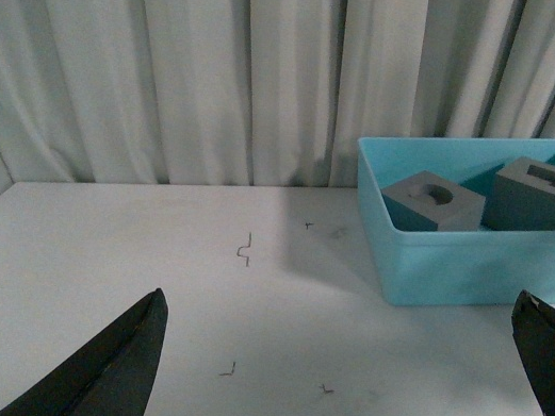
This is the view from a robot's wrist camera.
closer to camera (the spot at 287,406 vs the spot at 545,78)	the spot at 287,406
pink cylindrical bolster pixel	no pink cylindrical bolster in this image
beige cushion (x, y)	not found
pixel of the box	463,258
